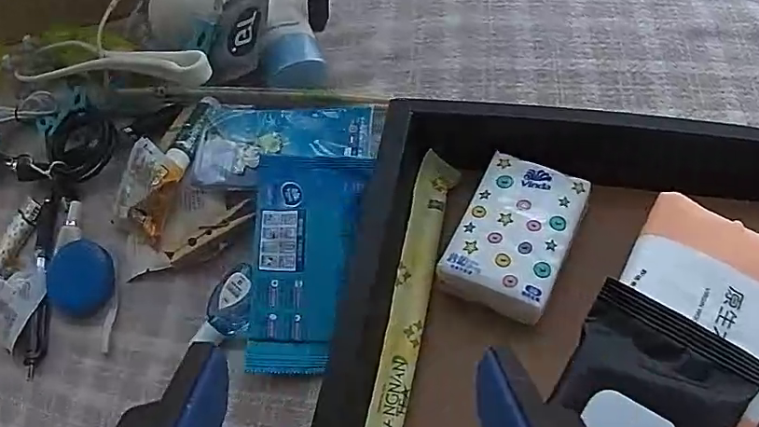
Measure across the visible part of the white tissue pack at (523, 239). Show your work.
Real size ≈ 5.3 cm
Edge pixels: (464, 216), (566, 257)
Size in pixels = √((566 − 464)² + (257 − 216)²) = 110 px
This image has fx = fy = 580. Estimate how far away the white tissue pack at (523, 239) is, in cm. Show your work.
Depth = focal length × real size / size in pixels = 580 × 5.3 / 110 = 27.9 cm
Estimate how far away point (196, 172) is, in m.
0.340
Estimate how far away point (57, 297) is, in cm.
32.9
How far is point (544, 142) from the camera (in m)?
0.281
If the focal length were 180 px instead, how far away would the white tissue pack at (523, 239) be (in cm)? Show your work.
Depth = focal length × real size / size in pixels = 180 × 5.3 / 110 = 8.7 cm
